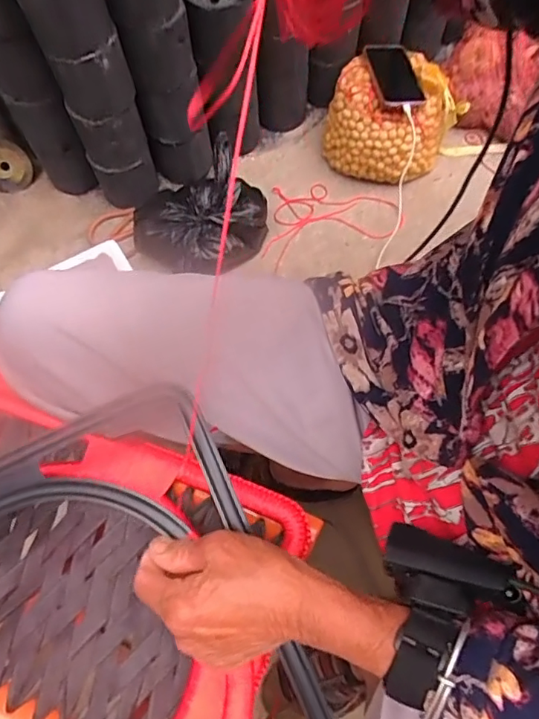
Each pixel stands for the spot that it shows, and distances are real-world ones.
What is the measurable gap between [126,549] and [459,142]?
3.213 ft

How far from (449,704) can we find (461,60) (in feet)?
3.617

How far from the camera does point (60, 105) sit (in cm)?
84.4

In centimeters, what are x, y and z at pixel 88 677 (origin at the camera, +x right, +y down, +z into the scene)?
(-14.0, 24.7, 38.7)

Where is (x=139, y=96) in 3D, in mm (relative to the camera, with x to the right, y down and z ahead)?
(-201, -406, 828)

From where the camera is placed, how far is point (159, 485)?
451 mm

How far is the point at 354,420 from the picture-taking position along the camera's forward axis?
0.436 m

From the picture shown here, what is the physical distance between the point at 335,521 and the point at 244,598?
1.457 feet

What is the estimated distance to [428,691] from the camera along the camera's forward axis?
0.867 ft

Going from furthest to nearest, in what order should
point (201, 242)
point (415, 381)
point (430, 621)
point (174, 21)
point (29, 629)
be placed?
point (201, 242) → point (174, 21) → point (29, 629) → point (415, 381) → point (430, 621)

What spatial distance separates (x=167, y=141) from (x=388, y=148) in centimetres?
38.0

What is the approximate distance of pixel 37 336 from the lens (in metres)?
0.396

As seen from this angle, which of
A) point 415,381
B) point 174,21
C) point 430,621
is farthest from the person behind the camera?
point 174,21

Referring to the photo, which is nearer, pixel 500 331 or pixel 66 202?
pixel 500 331

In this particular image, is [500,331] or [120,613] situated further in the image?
[120,613]

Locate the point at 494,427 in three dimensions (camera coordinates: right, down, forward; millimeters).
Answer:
(129, 40, 292)

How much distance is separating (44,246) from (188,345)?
686 millimetres

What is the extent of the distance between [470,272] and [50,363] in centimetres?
30.6

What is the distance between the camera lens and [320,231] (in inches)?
37.35

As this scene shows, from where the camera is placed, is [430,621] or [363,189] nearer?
[430,621]

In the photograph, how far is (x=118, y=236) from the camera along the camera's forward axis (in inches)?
37.83

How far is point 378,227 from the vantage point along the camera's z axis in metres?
0.942

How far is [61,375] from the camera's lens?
0.399 meters
